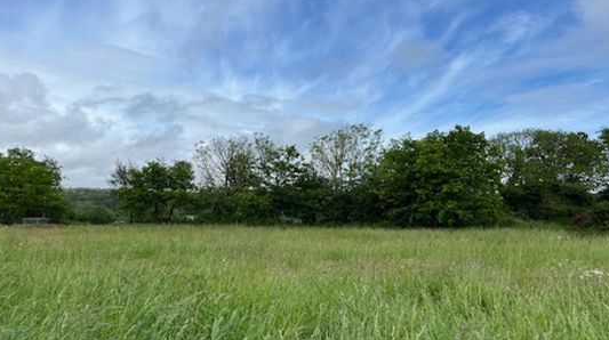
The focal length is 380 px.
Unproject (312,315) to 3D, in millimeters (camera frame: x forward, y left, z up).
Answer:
(2962, -55, -1162)

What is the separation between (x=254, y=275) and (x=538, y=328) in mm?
3026

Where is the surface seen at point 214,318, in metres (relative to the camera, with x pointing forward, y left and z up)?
(2.61, 0.66, -1.08)

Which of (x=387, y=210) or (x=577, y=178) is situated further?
(x=577, y=178)

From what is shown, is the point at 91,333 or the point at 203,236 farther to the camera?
the point at 203,236

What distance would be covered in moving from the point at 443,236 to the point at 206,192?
19488 mm

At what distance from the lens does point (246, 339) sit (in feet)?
6.84

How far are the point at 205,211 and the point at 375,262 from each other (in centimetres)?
2368

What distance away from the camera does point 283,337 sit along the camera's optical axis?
2.38 metres

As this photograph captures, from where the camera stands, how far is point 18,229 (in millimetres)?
16543

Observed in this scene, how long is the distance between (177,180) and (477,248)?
2402cm

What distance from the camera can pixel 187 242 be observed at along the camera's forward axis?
391 inches

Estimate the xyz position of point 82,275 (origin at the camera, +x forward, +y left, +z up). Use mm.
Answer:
(3893, 2491, -1188)

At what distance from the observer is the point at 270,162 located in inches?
1172

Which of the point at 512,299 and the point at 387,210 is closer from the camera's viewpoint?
the point at 512,299

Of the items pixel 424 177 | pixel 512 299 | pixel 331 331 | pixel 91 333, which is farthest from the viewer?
pixel 424 177

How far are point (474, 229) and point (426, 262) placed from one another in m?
13.1

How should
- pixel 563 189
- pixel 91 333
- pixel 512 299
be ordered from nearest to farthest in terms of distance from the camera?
pixel 91 333, pixel 512 299, pixel 563 189

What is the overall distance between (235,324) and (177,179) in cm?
2810

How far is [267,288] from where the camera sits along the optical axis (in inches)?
147

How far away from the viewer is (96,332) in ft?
6.96

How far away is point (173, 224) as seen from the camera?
80.8 ft

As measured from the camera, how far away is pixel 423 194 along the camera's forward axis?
27589 millimetres
